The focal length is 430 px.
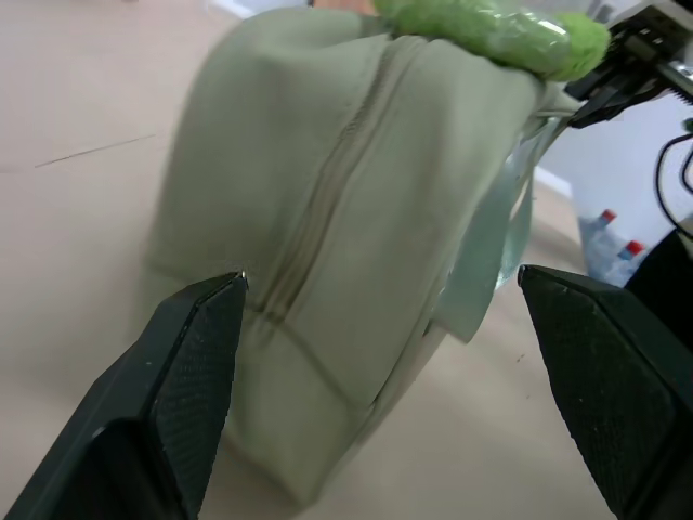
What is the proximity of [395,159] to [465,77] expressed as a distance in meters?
0.03

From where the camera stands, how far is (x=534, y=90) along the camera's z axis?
12.4 centimetres

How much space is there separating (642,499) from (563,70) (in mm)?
115

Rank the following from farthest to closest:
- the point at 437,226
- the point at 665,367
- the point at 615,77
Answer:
the point at 615,77
the point at 437,226
the point at 665,367

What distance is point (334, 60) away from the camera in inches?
4.37

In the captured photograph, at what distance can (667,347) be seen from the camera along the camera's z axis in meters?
0.06

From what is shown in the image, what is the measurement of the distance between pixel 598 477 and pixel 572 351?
0.070ft

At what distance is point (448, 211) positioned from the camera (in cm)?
10.2

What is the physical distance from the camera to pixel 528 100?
121mm

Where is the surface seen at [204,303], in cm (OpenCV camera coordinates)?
(-2.6, 0.8, 7.6)

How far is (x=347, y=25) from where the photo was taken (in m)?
0.13

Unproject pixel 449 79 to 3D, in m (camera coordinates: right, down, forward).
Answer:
(0.026, -0.046, 0.109)

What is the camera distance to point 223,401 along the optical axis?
3.22 inches

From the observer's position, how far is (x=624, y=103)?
31.3 cm

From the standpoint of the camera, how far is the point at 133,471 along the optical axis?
0.06 meters

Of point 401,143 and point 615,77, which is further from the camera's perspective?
point 615,77

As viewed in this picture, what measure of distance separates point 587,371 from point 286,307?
0.248ft

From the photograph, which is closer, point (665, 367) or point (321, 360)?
point (665, 367)

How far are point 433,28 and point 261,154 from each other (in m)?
0.06

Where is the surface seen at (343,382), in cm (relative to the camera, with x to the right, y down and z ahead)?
(-0.2, 3.5, 12.0)

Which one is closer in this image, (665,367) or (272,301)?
(665,367)

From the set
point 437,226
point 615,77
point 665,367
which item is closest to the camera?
point 665,367

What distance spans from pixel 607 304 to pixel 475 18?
89 mm
